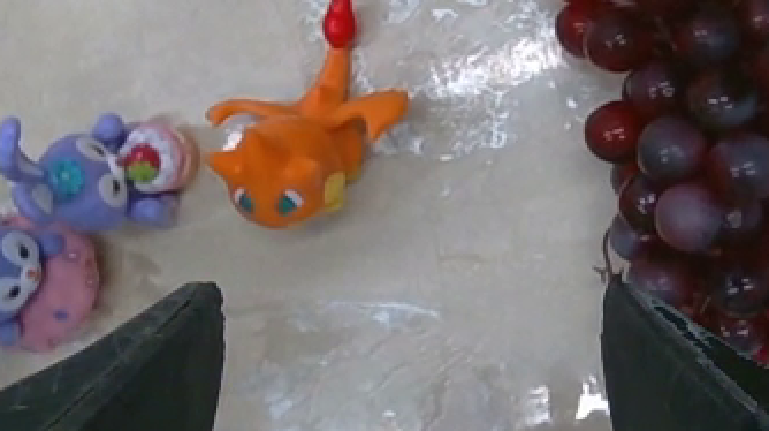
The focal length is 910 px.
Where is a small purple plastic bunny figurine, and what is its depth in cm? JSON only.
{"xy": [79, 190], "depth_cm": 31.5}
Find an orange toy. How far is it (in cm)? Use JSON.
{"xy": [293, 167], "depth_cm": 29.4}
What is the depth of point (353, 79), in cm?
35.0
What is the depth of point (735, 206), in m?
0.27
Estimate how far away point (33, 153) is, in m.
0.38
